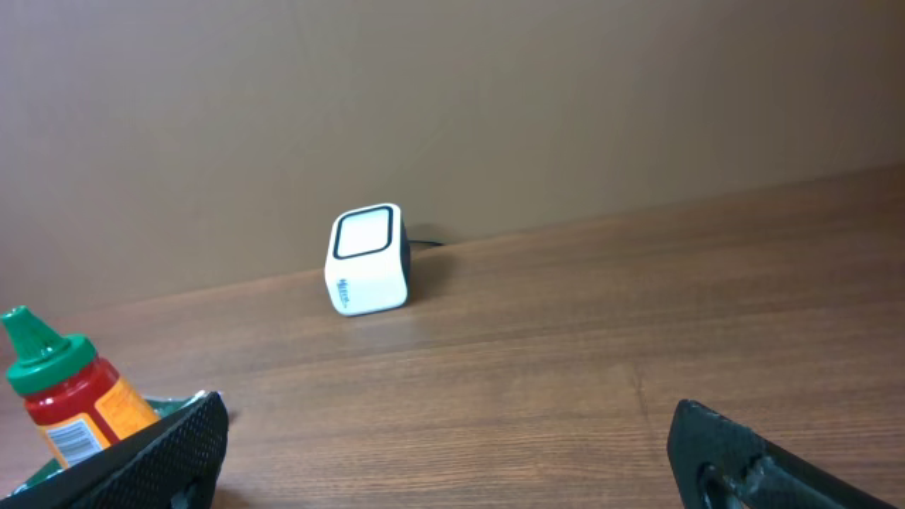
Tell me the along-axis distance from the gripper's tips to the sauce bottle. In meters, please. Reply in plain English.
Around 0.127 m to go.
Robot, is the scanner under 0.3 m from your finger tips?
nope
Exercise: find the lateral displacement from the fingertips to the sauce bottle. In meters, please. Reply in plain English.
Roughly 0.218 m left for the sauce bottle.
